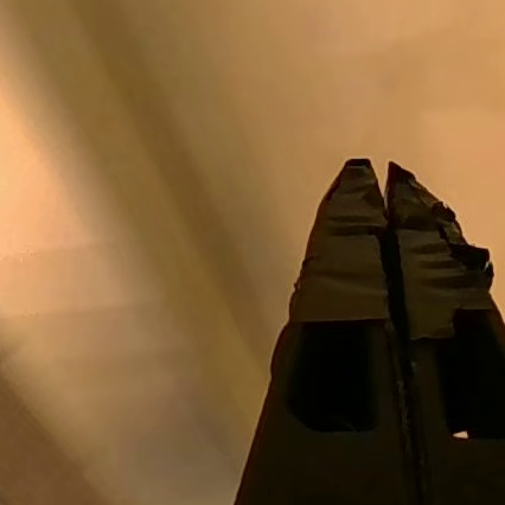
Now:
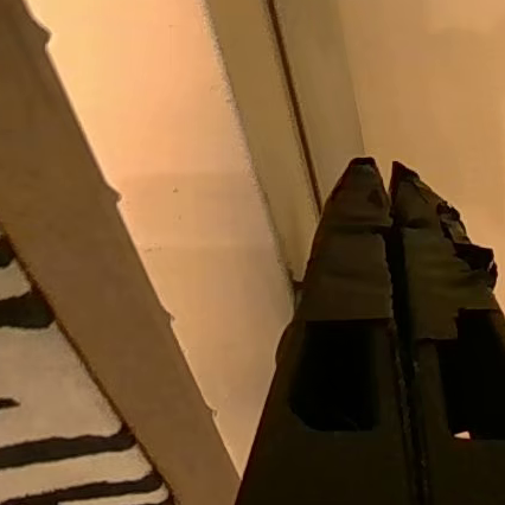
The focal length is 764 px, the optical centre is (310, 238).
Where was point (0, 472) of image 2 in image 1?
out of view
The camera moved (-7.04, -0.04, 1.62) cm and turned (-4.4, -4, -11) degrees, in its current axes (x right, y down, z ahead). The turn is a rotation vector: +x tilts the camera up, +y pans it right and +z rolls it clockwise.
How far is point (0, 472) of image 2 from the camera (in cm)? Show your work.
In image 1: out of view, so can't triangulate
Depth by eye ~ 73.4 cm
